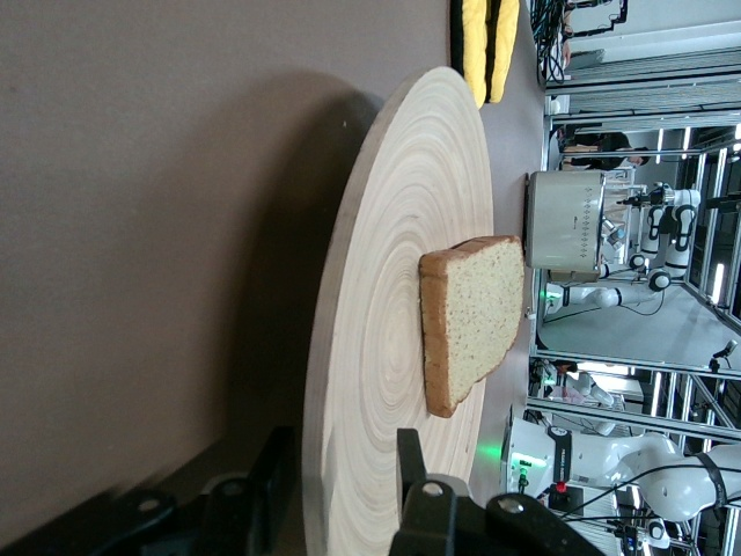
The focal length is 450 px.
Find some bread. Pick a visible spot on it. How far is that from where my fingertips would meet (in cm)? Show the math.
Where the fingertips would meet: pixel (345, 452), depth ≈ 16.4 cm
Bread: pixel (471, 283), depth ≈ 31.7 cm
Forward = object depth − fingertip depth = 31.7 − 16.4 = 15.3 cm
Right of the fingertips ≈ 7.9 cm
Down from the fingertips ≈ -6.2 cm
Straight-line distance = √(forward² + right² + down²) = √(15.3² + 7.9² + (-6.2)²) = 18.3 cm
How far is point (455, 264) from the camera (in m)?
0.29
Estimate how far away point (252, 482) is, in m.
0.12
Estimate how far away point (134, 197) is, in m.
0.11
